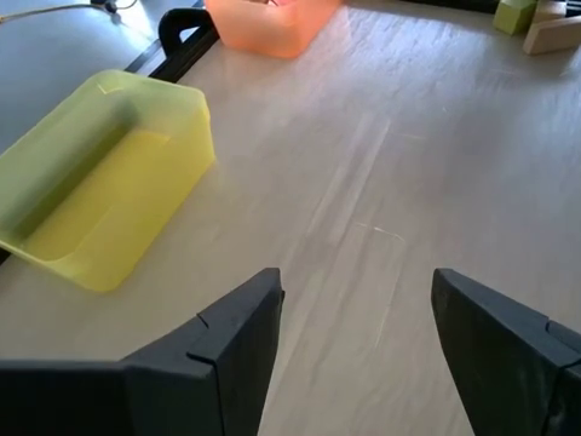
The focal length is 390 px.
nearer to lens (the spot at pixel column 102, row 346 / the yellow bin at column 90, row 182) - The spot at pixel column 102, row 346
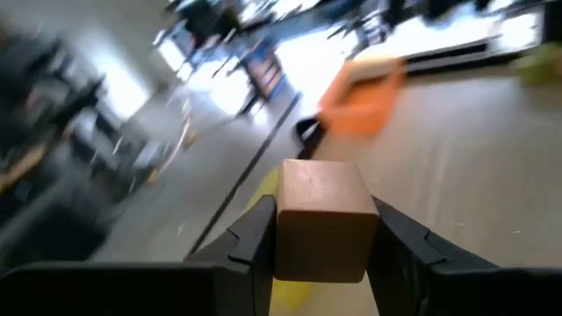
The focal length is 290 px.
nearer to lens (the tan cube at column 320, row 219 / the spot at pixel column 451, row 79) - The tan cube at column 320, row 219
